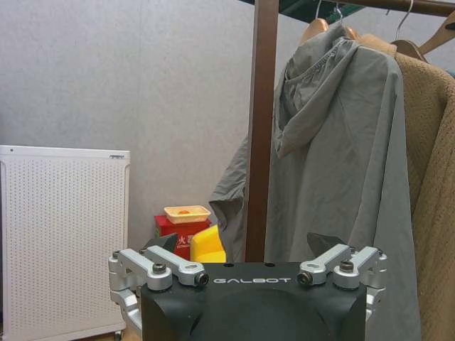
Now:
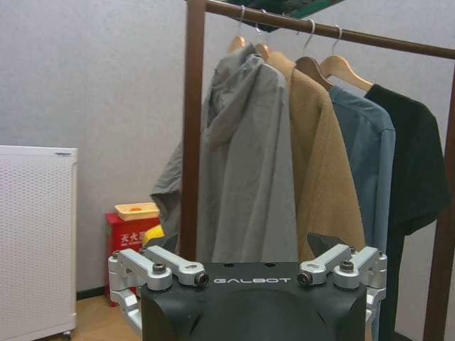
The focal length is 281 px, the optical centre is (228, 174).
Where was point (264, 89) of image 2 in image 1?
[361, 79]
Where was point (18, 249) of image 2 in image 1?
[76, 248]
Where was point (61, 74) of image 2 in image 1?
[116, 78]
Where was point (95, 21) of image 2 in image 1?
[149, 25]
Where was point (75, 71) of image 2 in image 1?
[129, 75]
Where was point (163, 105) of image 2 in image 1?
[212, 107]
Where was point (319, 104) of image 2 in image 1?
[443, 95]
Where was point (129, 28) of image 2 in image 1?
[180, 29]
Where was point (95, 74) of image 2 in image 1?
[148, 78]
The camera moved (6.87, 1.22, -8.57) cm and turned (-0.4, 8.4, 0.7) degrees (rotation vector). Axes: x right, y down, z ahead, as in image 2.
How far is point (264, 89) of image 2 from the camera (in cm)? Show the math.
Match in image 1: (361, 79)
Lens distortion: small
With the camera's turn undone = (361, 79) rotated by (0.4, -8.4, -0.7) degrees = (313, 81)
Shift in x = 313 - 264 = 49 px
Pixels from centre = 313 - 228 = 85 px
Depth = (focal length * move right - pixels from centre * move ahead) / shift = (281 * 6.87 - 85 * (-8.57)) / 49 = (1930.47 - (-728.45)) / 49 = 2658.92 / 49 = 54.3 cm
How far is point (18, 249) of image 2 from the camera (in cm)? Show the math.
Match in image 1: (76, 248)
Lens distortion: small
With the camera's turn undone = (76, 248) rotated by (0.4, -8.4, -0.7) degrees = (19, 255)
Shift in y = 255 - 249 = 6 px, too small to triangulate
Depth: about 145.7 cm
